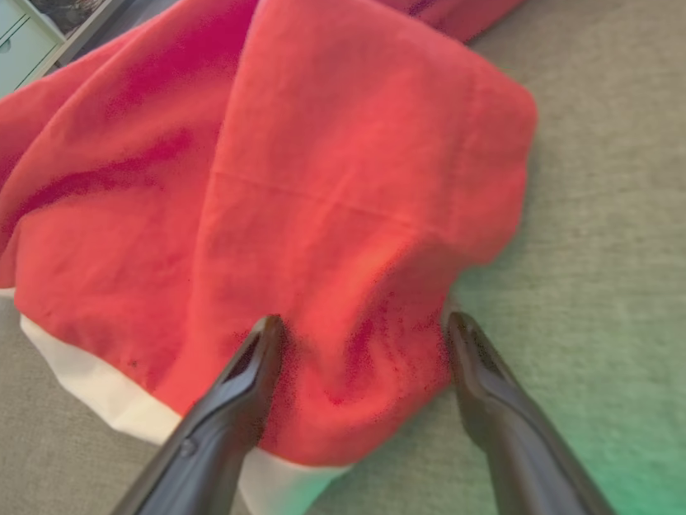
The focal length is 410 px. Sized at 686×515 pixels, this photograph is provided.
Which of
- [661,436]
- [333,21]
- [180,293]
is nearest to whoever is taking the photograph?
[661,436]

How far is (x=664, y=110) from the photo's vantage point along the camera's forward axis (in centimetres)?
9.5

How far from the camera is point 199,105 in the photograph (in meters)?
0.142

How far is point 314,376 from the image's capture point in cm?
9.5

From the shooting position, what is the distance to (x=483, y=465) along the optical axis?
80 millimetres

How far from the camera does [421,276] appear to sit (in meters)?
0.092

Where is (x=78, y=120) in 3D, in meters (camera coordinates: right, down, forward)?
(-0.089, -0.046, 0.143)

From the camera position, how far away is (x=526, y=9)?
0.136 metres

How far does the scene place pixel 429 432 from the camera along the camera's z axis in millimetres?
88

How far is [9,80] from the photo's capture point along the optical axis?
5.898 ft

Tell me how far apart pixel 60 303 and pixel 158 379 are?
44mm

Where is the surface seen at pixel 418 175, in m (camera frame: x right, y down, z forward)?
(0.016, -0.018, 0.090)

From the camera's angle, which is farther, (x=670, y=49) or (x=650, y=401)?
(x=670, y=49)

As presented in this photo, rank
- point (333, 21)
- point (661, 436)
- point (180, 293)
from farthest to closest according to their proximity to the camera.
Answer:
1. point (180, 293)
2. point (333, 21)
3. point (661, 436)

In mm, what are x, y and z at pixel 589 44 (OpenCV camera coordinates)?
(69, -60, 115)

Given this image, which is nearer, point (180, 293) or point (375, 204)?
point (375, 204)

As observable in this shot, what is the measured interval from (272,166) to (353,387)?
0.184 feet

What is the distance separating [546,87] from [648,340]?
2.94 inches

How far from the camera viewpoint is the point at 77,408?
15.0 cm

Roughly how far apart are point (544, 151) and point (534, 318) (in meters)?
0.045

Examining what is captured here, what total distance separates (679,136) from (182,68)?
5.64 inches

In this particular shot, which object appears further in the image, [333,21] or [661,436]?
[333,21]

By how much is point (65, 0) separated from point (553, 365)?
9.496 feet
